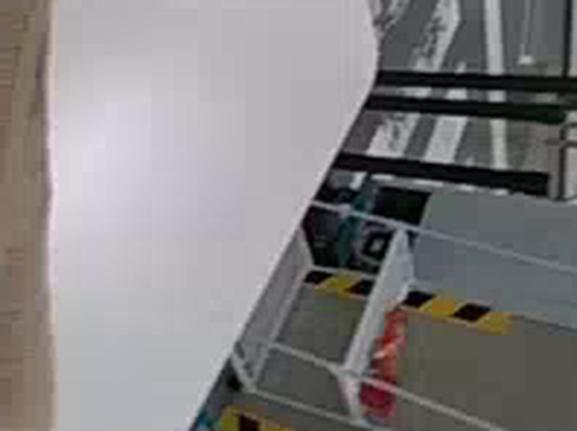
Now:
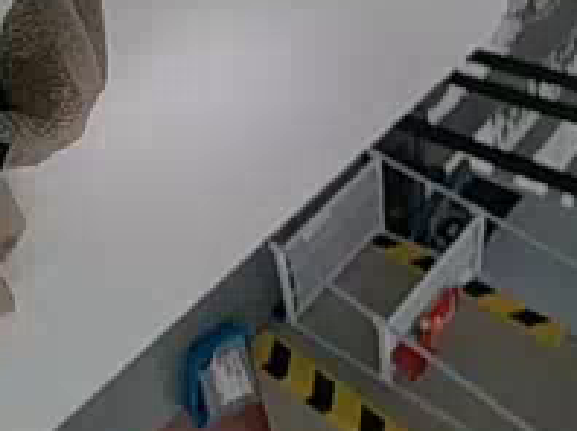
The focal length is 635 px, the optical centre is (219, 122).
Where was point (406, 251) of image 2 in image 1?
[340, 280]
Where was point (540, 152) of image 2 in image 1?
[428, 151]
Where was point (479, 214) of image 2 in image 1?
[398, 227]
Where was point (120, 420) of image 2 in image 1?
out of view
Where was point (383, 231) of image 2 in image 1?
[312, 267]
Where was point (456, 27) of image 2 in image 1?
[335, 98]
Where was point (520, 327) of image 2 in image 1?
[467, 324]
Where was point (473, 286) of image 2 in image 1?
[413, 297]
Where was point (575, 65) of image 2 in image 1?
[438, 54]
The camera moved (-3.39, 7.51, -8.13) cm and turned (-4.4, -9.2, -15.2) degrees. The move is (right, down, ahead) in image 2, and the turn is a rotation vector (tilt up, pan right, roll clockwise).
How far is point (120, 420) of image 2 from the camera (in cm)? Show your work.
Match in image 1: out of view, so can't triangulate
Depth: about 187.1 cm
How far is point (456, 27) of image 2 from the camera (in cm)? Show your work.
Match in image 1: (335, 98)
Lens distortion: small
Without the rotation = (335, 98) rotated by (4.4, 9.2, 15.2) degrees = (453, 94)
Disparity in y = 94 - 27 = 67 px
Pixels from centre = 94 - 122 = -28 px
Depth = (focal length * move down - pixels from centre * move ahead) / disparity = (635 * 7.51 - (-28) * (-8.13)) / 67 = (4768.85 - 227.64) / 67 = 4541.21 / 67 = 67.8 cm
